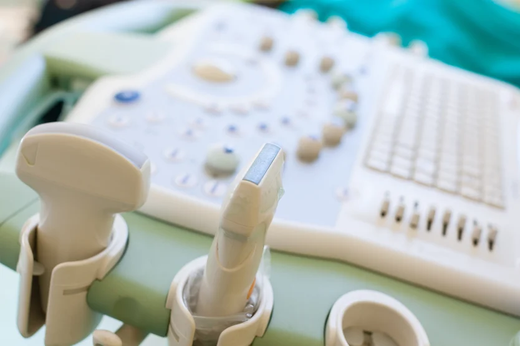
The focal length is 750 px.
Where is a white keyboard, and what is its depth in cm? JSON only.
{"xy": [439, 134], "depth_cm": 99.2}
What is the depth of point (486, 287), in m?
0.770
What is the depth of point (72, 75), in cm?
97.8
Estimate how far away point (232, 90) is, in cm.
98.7
